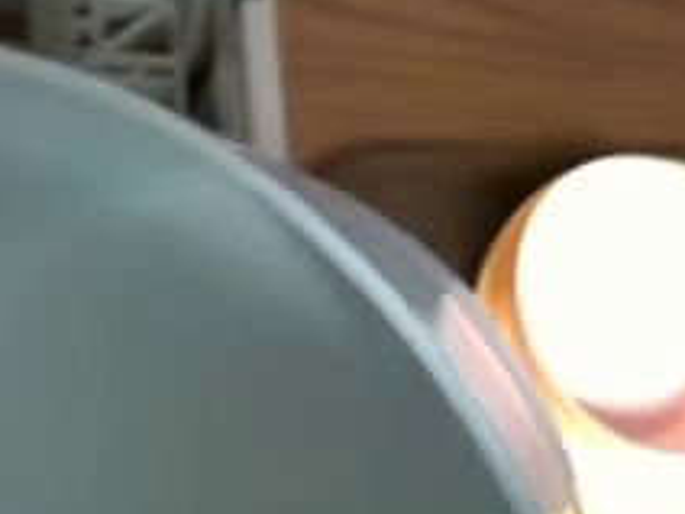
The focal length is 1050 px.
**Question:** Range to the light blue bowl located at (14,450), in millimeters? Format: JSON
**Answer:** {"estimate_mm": 144}

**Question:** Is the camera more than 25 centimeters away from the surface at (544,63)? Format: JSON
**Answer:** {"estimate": true}

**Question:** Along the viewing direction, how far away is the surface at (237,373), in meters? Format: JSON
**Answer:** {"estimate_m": 0.128}

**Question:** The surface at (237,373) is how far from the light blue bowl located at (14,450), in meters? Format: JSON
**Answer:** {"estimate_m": 0.034}

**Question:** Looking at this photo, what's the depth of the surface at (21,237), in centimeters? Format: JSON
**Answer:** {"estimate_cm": 13.1}

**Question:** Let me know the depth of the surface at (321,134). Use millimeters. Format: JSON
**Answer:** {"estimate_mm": 423}

